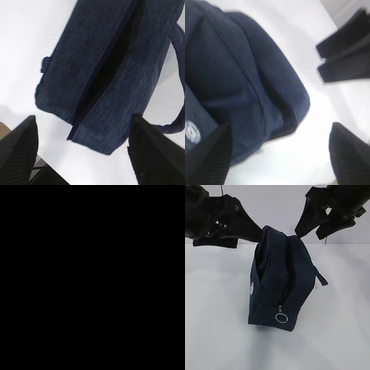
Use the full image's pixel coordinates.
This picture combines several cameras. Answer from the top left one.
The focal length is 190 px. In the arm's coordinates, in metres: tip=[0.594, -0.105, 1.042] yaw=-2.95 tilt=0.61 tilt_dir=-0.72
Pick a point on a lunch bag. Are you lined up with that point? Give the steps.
Lunch bag: pixel (114, 62)
Spot straight below the gripper: (113, 115)
Error right in the image ~ 0.002 m
Error up in the image ~ 0.054 m
Image right, in the arm's axes = (cos(yaw), sin(yaw)) = (cos(-2.95), sin(-2.95)) = (-0.982, -0.190)
Image up, in the arm's axes = (-sin(yaw), cos(yaw)) = (0.190, -0.982)
Move = error right * image right + error up * image up = 0.002 * (-0.982, -0.190) + 0.054 * (0.190, -0.982) = (0.008, -0.053) m
New position = tip + move = (0.594, -0.105) + (0.008, -0.053) = (0.602, -0.158) m
Length of the move = sqrt(0.008**2 + (-0.053)**2) = 0.054 m
Lined up (within 0.02 m)? 0.054 >= 0.02, so no
